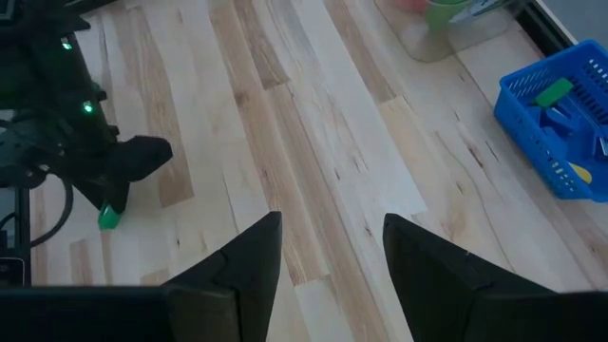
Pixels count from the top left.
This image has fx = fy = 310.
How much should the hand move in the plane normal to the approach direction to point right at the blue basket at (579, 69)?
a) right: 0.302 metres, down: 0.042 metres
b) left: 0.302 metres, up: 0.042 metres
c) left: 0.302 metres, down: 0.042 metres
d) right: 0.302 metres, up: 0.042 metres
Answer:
d
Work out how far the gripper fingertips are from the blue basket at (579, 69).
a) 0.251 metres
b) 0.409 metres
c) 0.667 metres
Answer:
b
